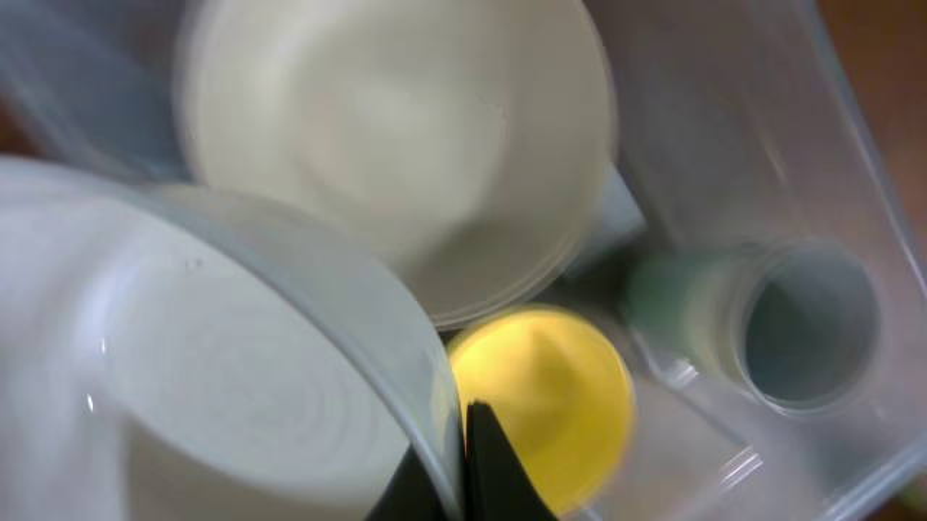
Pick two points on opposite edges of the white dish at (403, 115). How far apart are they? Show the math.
Physical size ≈ 19.8 cm
Opposite edges: (191, 163), (607, 163)
Size in the image = 607 − 191 = 416 px
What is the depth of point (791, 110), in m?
0.344
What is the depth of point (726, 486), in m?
0.358
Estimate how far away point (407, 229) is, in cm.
27.4
